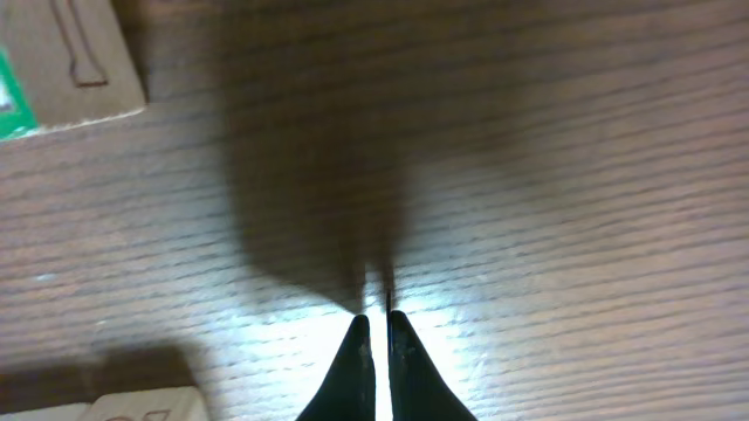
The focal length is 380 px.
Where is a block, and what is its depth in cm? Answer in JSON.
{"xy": [159, 402], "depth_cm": 10.2}
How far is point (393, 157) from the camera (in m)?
0.090
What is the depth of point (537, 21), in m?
0.081
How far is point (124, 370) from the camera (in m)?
0.106
